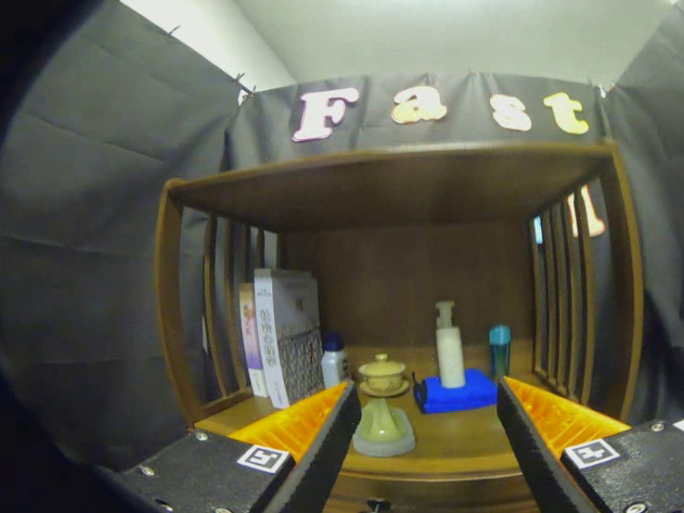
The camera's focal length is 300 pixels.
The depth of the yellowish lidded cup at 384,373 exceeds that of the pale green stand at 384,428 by 7 inches.
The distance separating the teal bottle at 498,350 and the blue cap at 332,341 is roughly 11 inches.
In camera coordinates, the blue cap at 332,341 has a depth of 20 inches.
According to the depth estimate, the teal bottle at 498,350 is 17 inches from the camera.
